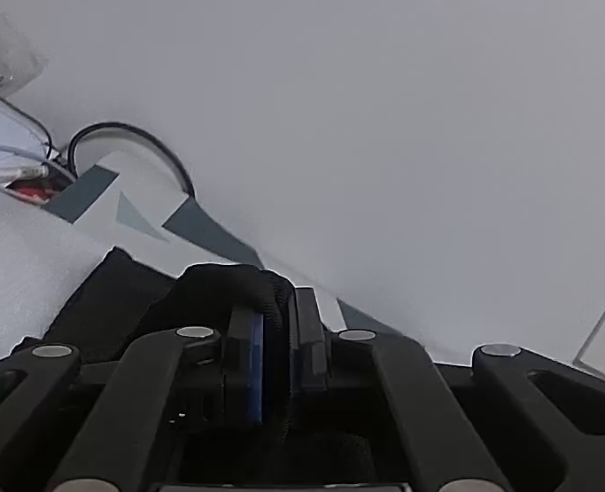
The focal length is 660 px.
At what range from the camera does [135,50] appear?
24.42 inches

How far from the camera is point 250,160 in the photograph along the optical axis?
65.5 cm

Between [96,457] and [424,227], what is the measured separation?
2.074 ft

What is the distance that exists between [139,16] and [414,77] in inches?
11.16

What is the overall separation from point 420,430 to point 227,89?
0.593m

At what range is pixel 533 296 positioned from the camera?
70.8 centimetres

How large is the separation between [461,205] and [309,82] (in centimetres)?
20.4

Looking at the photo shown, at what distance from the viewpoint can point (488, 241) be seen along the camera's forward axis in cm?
68.8

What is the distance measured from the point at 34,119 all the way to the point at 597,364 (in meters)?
0.690

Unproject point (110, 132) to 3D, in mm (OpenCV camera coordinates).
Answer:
(-194, -111, 635)

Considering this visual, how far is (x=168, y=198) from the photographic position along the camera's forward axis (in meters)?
0.632

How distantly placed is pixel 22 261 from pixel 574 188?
1.846 feet

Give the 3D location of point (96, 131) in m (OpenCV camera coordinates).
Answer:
(-0.209, -0.112, 0.634)

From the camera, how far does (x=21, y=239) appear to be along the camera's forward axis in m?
0.389

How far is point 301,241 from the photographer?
679 millimetres

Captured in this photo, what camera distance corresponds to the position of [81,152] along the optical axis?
627mm

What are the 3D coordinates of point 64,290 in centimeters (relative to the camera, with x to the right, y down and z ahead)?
(-13.9, 2.9, 36.9)

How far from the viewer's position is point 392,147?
2.154ft
